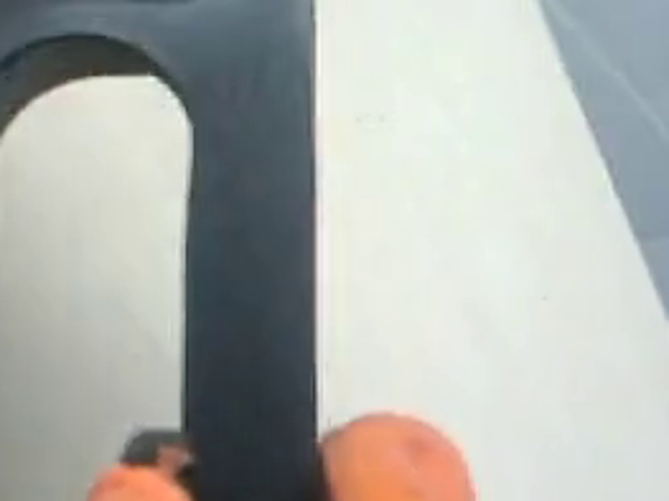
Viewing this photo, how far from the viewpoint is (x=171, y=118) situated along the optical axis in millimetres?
320

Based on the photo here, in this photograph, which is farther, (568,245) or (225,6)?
(568,245)

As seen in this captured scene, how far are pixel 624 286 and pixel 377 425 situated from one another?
0.33 m

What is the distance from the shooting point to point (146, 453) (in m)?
0.11

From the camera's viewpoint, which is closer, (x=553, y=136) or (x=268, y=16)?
(x=268, y=16)

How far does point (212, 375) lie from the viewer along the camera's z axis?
0.347 ft

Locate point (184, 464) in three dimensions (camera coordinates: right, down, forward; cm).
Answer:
(-1.3, 1.8, 10.7)

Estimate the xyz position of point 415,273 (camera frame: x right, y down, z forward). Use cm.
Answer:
(2.4, 0.7, 37.1)

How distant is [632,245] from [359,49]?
0.13m

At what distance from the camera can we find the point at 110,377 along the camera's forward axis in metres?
0.30

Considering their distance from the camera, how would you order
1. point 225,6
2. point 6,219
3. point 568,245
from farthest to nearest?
point 568,245, point 6,219, point 225,6

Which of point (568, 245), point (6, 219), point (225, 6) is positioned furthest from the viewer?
point (568, 245)

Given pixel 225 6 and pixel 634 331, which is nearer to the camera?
pixel 225 6

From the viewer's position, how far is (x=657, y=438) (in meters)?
0.43

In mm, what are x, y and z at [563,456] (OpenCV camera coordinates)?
(71, 64, 401)

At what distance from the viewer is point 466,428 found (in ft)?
1.23

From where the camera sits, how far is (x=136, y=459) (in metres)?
0.11

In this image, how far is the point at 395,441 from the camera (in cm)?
11.5

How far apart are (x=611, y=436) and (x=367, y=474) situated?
326mm

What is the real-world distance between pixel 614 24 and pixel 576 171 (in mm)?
94

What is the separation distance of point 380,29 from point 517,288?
0.305ft

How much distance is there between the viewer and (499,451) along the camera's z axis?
38.3 centimetres

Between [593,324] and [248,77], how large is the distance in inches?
12.96
